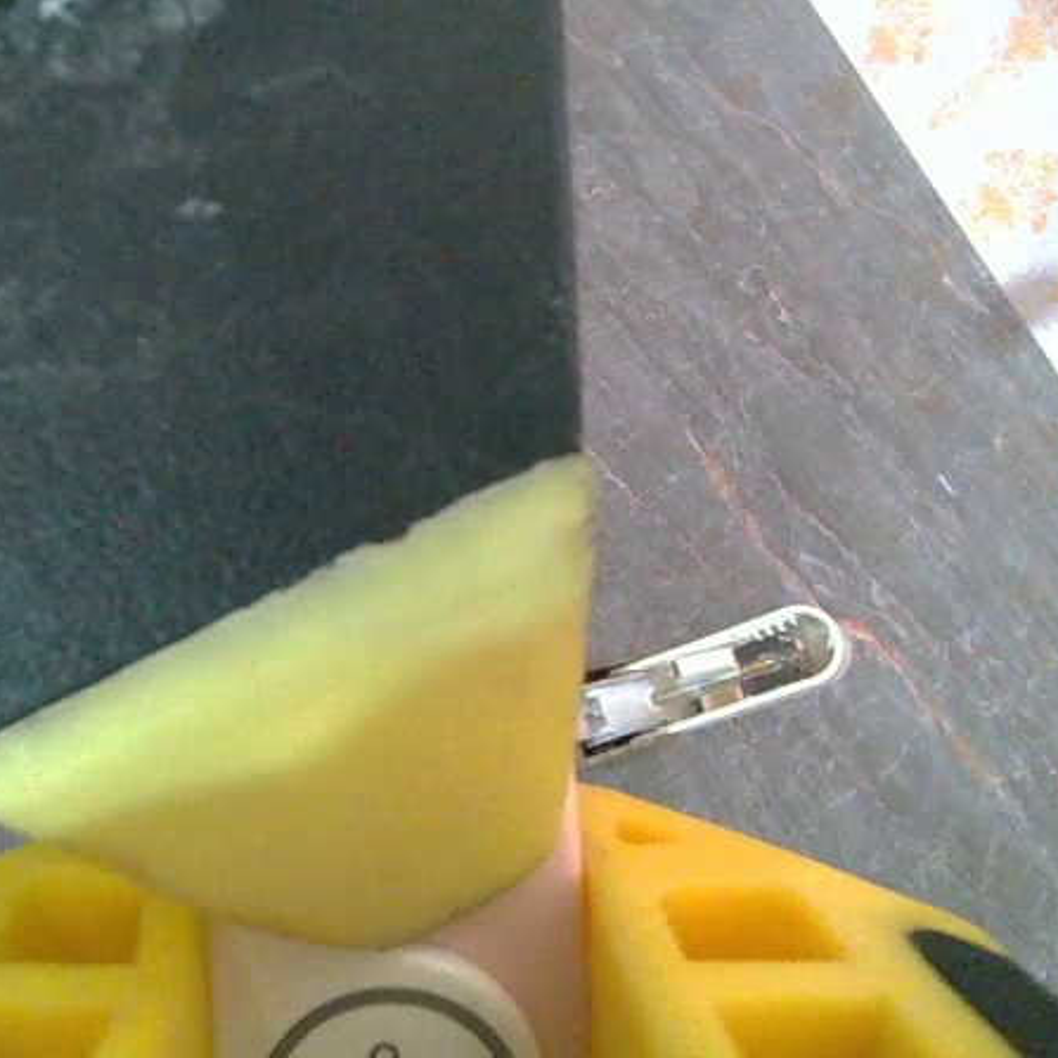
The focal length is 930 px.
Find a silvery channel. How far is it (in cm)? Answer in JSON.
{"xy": [723, 675], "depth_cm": 26.6}
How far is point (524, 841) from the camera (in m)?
0.06
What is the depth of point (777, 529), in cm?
36.8
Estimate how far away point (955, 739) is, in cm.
35.0
